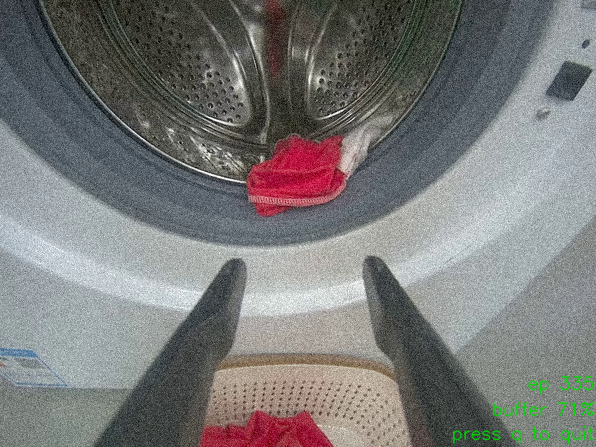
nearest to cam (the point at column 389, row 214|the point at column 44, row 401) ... the point at column 389, row 214
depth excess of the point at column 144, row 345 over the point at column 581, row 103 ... 12 cm
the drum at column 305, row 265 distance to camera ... 29 cm
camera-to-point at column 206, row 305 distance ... 8 cm
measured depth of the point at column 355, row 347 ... 37 cm
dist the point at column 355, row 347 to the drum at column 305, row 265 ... 15 cm
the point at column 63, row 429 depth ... 38 cm
